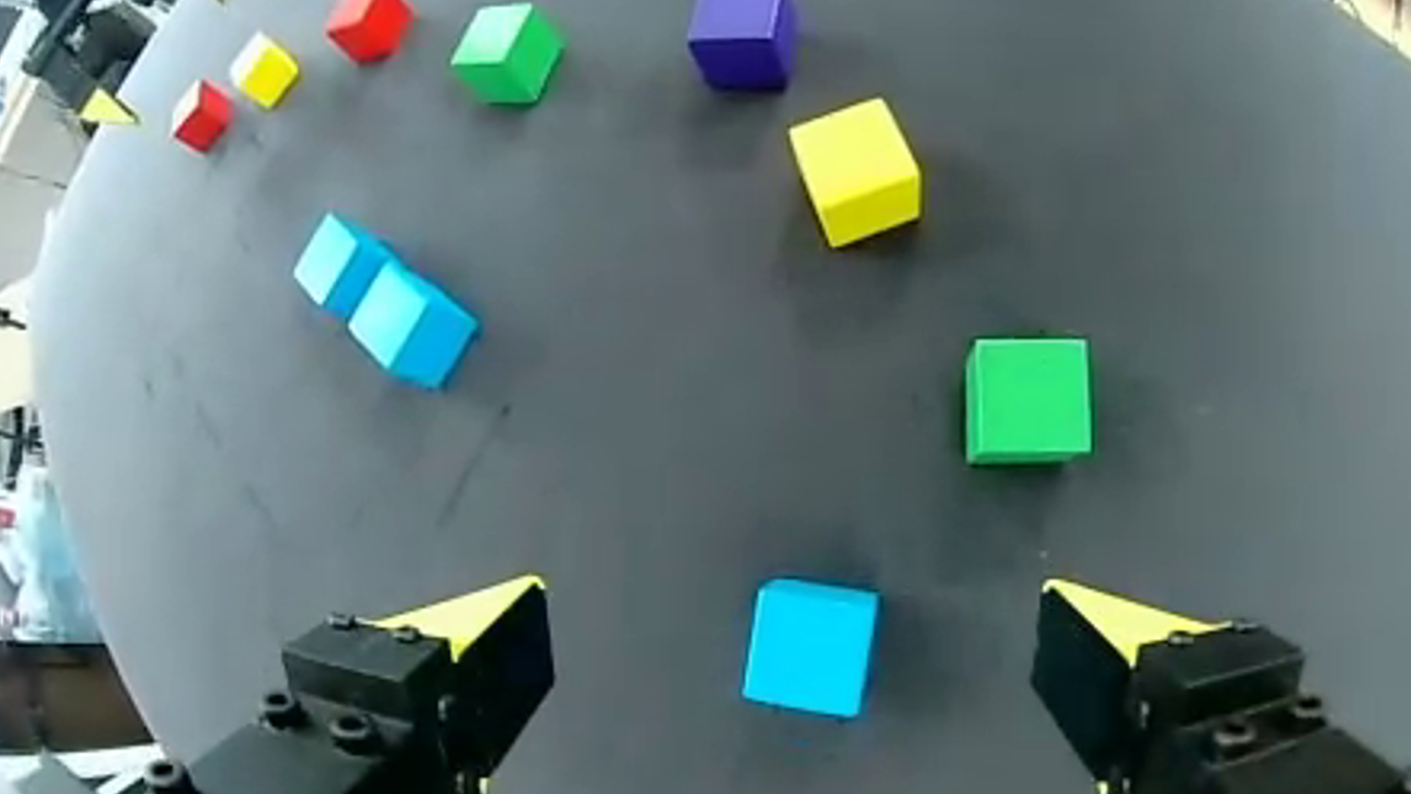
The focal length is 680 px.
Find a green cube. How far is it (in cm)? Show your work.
Position in the image: (1025, 385)
Edge pixels: (1030, 340), (1030, 462)
Apparent size = 462 − 340 = 122 px
True size ≈ 3.2 cm
Distance = focal length × true size / apparent size = 680 × 3.2 / 122 = 17.8 cm
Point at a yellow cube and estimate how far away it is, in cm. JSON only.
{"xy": [862, 177], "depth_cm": 18.9}
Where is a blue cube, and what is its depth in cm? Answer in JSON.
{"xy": [811, 632], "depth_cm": 16.1}
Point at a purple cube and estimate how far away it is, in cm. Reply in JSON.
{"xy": [740, 33], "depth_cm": 20.8}
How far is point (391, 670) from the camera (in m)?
0.062
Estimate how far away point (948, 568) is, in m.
0.187
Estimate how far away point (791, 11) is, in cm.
22.7
